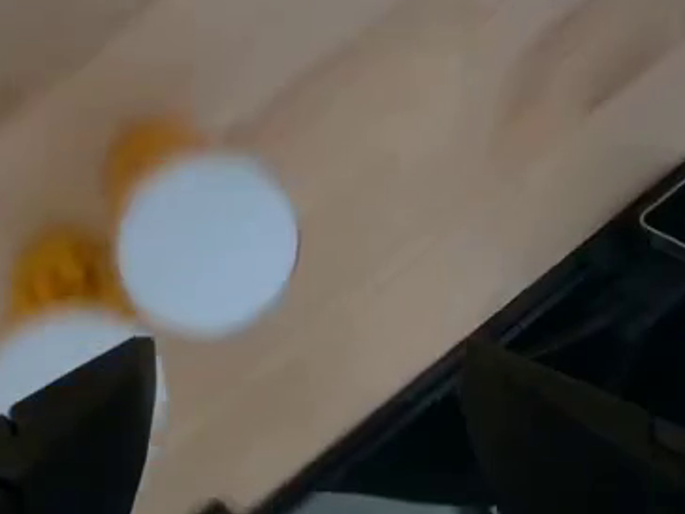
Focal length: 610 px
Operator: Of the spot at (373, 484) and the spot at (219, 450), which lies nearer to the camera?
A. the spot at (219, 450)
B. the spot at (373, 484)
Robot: A
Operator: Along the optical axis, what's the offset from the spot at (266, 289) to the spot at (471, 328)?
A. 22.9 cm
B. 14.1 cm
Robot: B
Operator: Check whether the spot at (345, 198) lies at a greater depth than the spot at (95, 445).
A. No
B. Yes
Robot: B
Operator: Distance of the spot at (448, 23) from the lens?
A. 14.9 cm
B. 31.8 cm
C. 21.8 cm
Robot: C
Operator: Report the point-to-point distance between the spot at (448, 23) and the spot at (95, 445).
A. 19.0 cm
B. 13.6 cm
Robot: A
